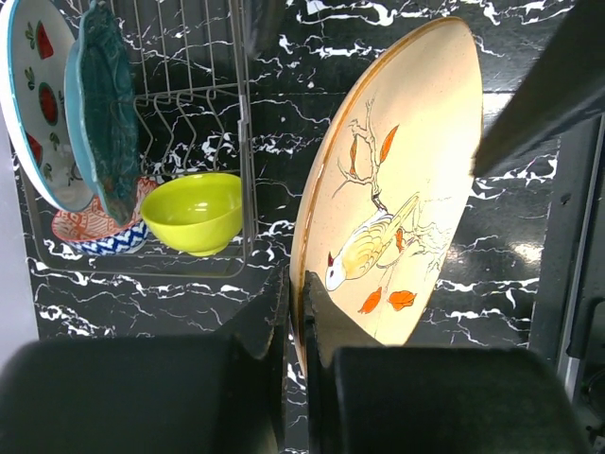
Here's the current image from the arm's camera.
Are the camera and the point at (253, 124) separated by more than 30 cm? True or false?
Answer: True
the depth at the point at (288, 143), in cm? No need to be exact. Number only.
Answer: 43
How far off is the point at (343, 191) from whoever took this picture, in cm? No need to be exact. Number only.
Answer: 16
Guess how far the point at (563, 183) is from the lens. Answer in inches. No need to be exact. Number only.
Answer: 15
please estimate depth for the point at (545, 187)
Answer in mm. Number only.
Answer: 378
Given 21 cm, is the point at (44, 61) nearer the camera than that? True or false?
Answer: False
